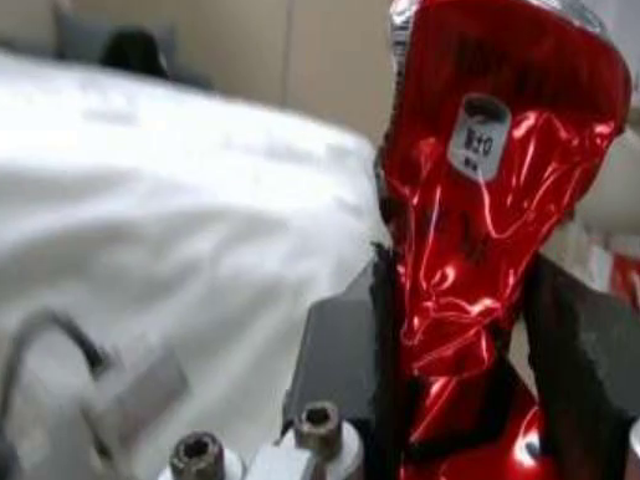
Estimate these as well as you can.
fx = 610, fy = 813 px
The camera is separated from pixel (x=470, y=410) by 4 in.
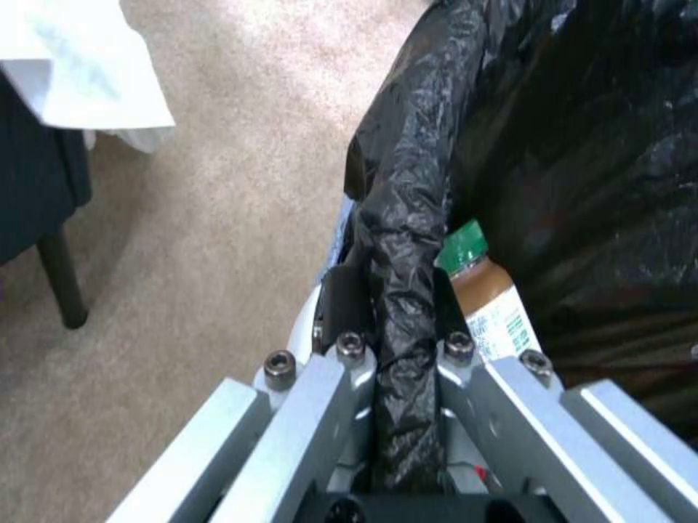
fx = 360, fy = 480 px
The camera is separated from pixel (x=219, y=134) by 25 in.
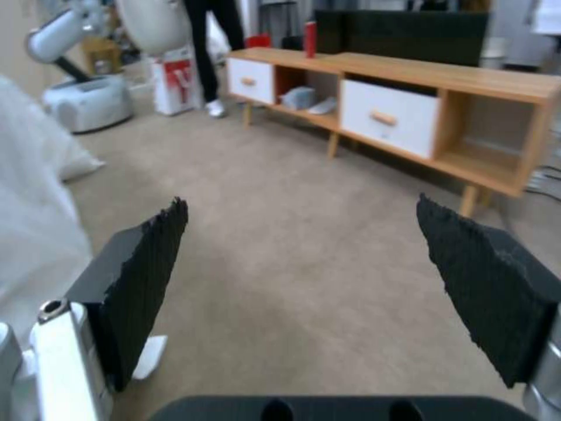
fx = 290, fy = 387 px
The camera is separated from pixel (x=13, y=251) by 15 in.
